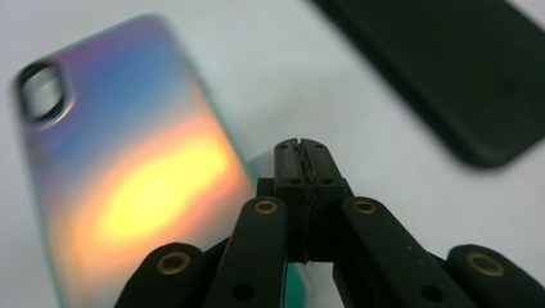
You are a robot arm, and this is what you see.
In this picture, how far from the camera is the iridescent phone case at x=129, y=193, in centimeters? around 9.7 centimeters
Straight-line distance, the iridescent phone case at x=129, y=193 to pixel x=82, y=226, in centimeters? around 1.8 centimeters
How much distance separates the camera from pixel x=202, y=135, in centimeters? around 11.6 centimeters
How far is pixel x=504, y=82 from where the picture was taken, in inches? around 4.6 inches
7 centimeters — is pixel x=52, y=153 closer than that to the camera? no
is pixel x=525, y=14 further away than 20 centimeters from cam no
